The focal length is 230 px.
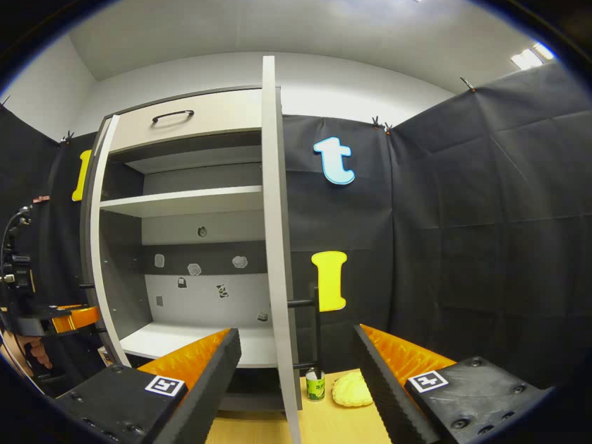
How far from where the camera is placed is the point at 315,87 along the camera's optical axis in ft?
4.005

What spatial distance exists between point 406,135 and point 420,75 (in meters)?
1.636

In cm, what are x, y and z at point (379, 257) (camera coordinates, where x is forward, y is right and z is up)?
(96.0, 37.7, -17.7)

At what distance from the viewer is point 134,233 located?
0.578m

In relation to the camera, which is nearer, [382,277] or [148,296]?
[148,296]

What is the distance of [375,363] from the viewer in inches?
3.40

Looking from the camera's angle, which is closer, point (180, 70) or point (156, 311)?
point (156, 311)

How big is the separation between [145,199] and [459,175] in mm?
987

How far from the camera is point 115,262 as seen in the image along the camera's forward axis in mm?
463

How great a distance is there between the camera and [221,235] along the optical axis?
26.61 inches

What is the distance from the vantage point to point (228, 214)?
68.5 cm

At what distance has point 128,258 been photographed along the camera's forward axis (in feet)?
1.739

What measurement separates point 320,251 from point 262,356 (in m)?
0.540

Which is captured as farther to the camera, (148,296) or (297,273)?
(297,273)

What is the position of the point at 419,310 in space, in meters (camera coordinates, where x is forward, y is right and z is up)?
(0.806, 0.534, -0.429)

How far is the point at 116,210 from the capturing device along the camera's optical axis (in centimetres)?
45.0

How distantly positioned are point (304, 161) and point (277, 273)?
83.4cm

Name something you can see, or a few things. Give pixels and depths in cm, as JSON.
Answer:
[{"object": "white floor board", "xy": [171, 336], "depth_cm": 50.4}, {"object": "green bottle", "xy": [315, 385], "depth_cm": 54.0}, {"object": "black handle", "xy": [171, 116], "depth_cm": 42.0}, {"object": "white shelf", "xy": [185, 200], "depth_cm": 45.4}, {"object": "yellow bun", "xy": [353, 390], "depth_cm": 47.9}]
